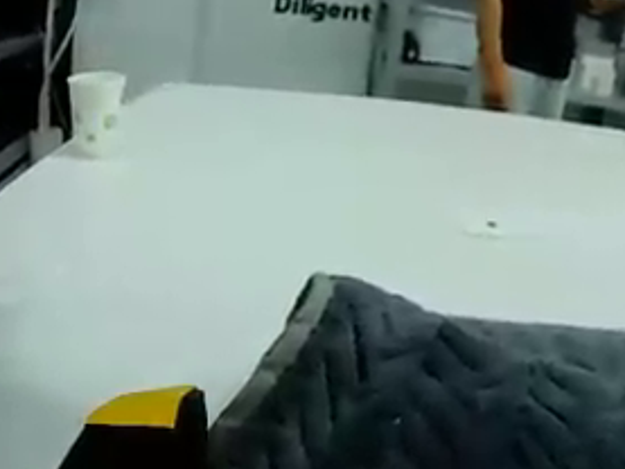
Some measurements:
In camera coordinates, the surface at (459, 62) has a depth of 2.14 metres.
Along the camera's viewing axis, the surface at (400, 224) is 0.41 metres out.
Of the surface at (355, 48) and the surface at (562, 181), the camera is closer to the surface at (562, 181).
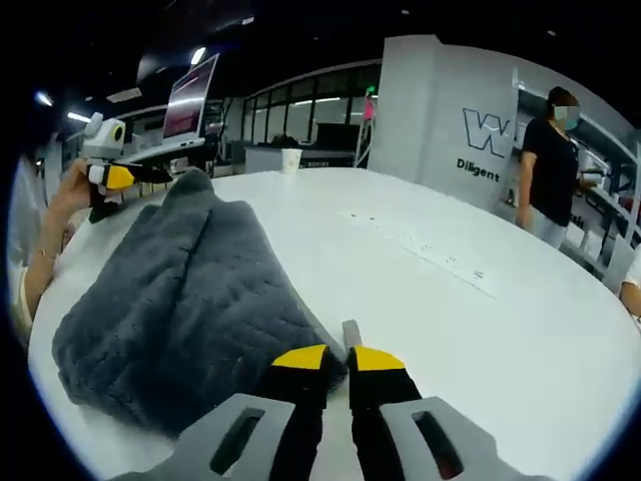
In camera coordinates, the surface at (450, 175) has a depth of 2.07 metres.
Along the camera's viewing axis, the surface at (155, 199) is 0.39 metres out.
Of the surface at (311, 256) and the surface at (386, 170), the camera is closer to the surface at (311, 256).
